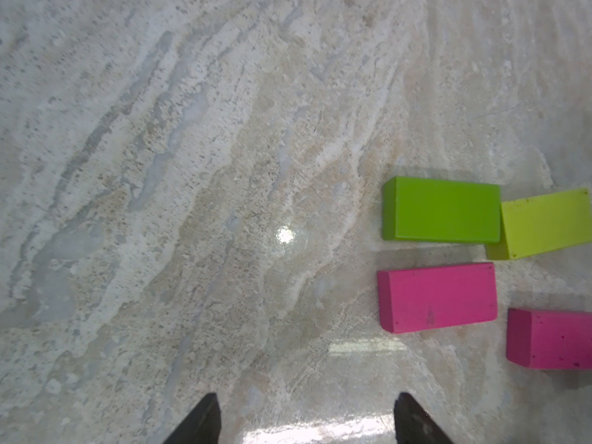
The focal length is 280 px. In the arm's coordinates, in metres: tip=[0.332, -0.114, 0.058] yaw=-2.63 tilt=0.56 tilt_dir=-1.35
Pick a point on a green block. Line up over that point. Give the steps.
Green block: at (432, 210)
Spot straight below the gripper: (293, 359)
Offset right in the picture ≈ 0.069 m
Offset up in the picture ≈ 0.070 m
Picture right, in the arm's axes = (cos(yaw), sin(yaw)) = (cos(-2.63), sin(-2.63)) = (-0.872, -0.490)
Picture up, in the arm's axes = (-sin(yaw), cos(yaw)) = (0.490, -0.872)
Move = offset right · picture right + offset up · picture up = 0.069 · (-0.872, -0.490) + 0.070 · (0.490, -0.872) = (-0.026, -0.095) m
New position = tip + move = (0.332, -0.114) + (-0.026, -0.095) = (0.306, -0.209) m
Length of the move = √((-0.026)² + (-0.095)²) = 0.098 m
Lined up already (within 0.02 m)? 0.098 ≥ 0.02, so no
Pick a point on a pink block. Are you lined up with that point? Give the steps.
Pink block: at (448, 296)
Spot straight below the gripper: (293, 359)
Offset right in the picture ≈ 0.078 m
Offset up in the picture ≈ 0.030 m
Picture right, in the arm's axes = (cos(yaw), sin(yaw)) = (cos(-2.63), sin(-2.63)) = (-0.872, -0.490)
Picture up, in the arm's axes = (-sin(yaw), cos(yaw)) = (0.490, -0.872)
Move = offset right · picture right + offset up · picture up = 0.078 · (-0.872, -0.490) + 0.030 · (0.490, -0.872) = (-0.053, -0.064) m
New position = tip + move = (0.332, -0.114) + (-0.053, -0.064) = (0.279, -0.178) m
Length of the move = √((-0.053)² + (-0.064)²) = 0.083 m
Lined up (within 0.02 m)? 0.083 ≥ 0.02, so no
